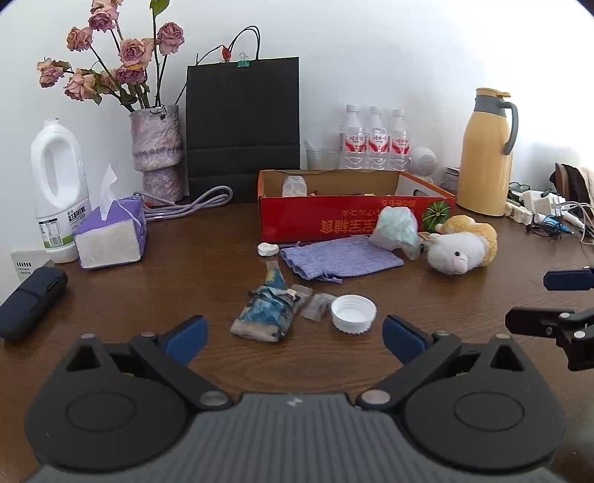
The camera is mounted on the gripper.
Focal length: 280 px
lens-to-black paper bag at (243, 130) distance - 559 mm
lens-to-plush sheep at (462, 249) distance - 305 mm
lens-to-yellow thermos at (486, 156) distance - 511 mm
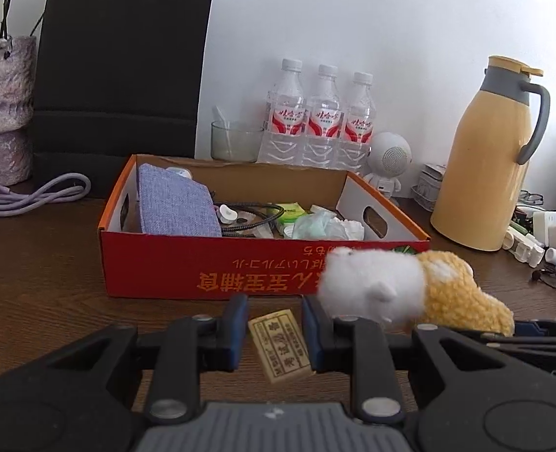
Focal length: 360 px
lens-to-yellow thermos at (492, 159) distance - 485 mm
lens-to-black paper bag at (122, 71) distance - 438 mm
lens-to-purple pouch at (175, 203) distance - 394 mm
